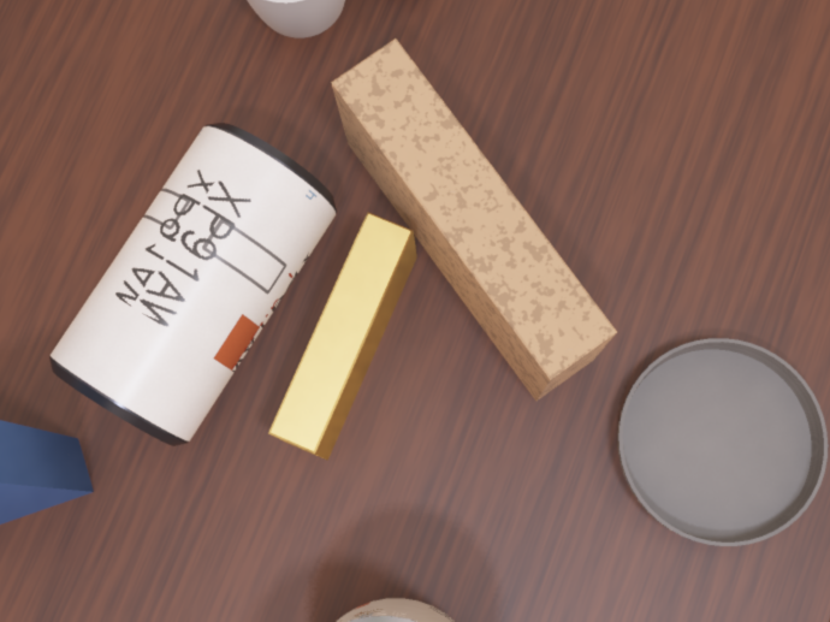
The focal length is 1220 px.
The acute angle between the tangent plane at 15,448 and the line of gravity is 0°.
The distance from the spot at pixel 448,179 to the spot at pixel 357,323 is 6.8 centimetres.
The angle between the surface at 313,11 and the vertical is 3°.
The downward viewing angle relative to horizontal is 80°.
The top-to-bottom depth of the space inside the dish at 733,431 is 1.4 centimetres.
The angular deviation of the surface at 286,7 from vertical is 1°.
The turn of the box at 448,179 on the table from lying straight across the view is 55°.
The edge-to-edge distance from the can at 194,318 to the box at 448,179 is 2.2 centimetres.
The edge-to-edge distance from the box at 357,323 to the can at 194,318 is 1.5 centimetres.
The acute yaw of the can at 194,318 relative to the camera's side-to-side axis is 58°.
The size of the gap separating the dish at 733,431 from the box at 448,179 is 1.9 centimetres.
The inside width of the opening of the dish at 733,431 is 8.3 centimetres.
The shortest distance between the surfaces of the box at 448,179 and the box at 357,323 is 0.5 centimetres.
